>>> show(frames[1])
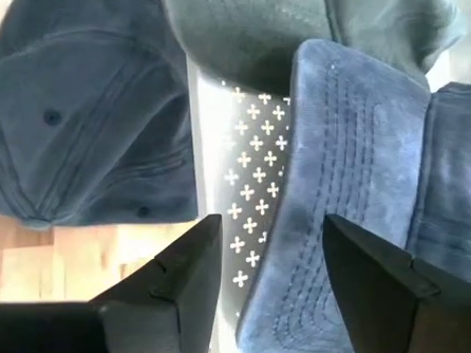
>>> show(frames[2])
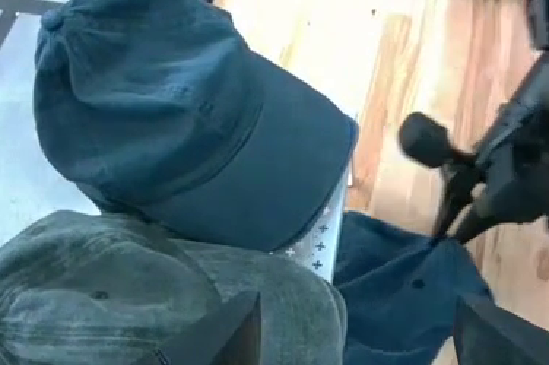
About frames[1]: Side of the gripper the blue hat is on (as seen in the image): right
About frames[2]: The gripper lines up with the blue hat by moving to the right.
